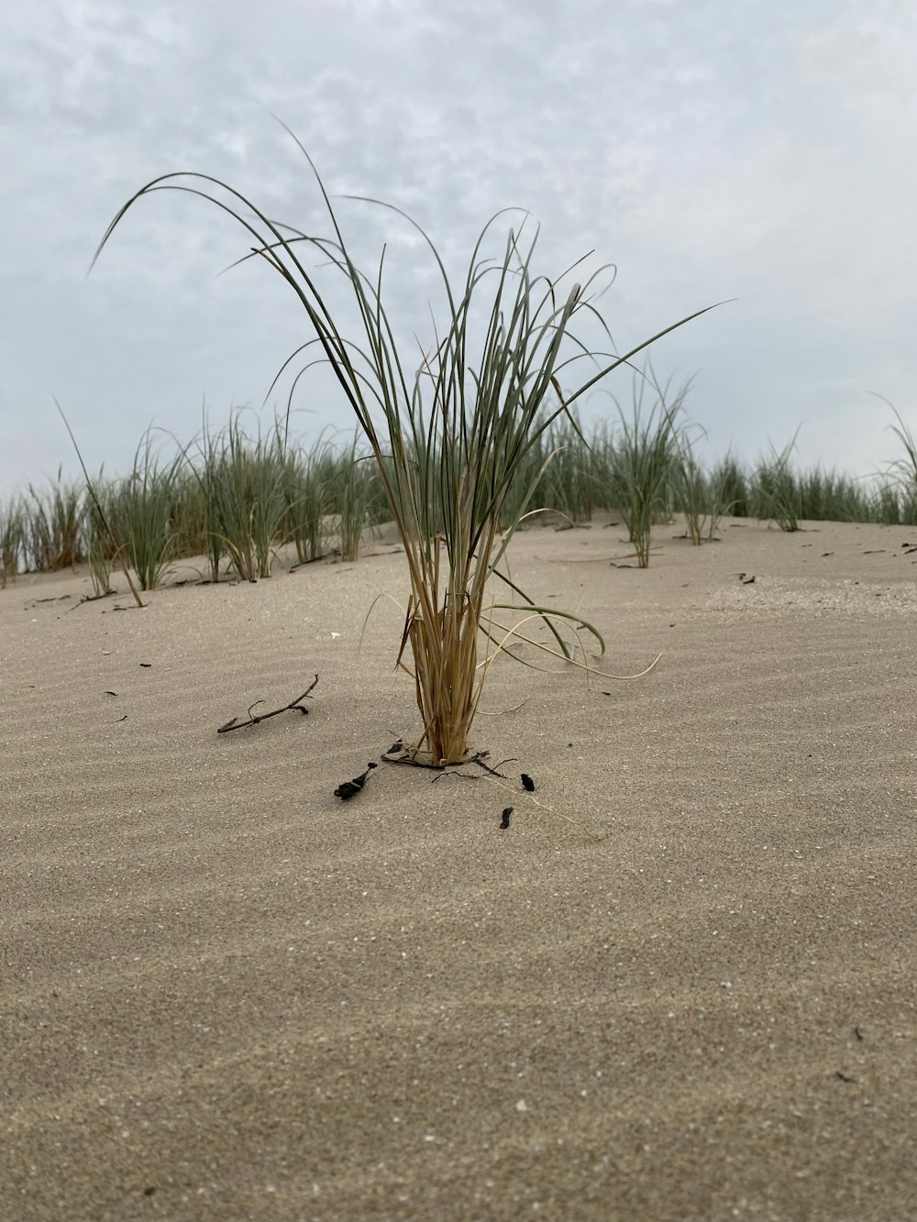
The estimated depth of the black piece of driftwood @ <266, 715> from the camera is 5.4 ft.
